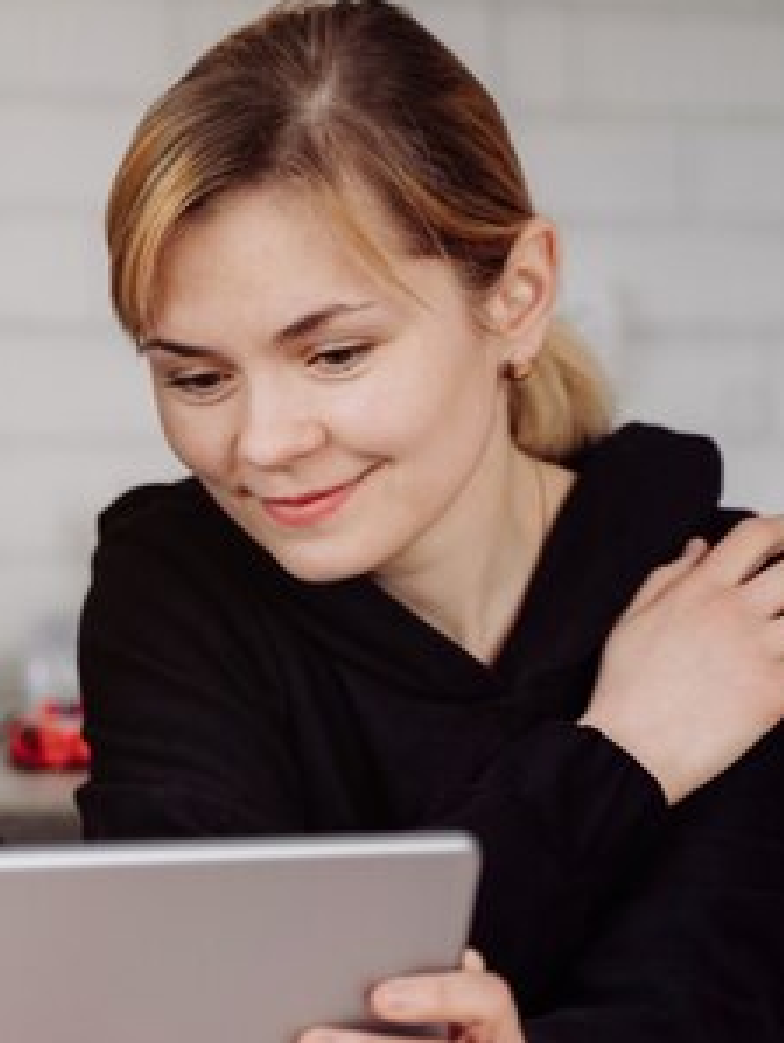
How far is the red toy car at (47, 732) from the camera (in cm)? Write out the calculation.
Edge pixels: (4, 744), (88, 744)
Actual size ~ 6.5 cm
Apparent size = 88 - 4 = 84 px
Focal length ~ 2870 px
Depth = focal length * actual size / apparent size = 2870 * 6.5 / 84 = 222.1 cm
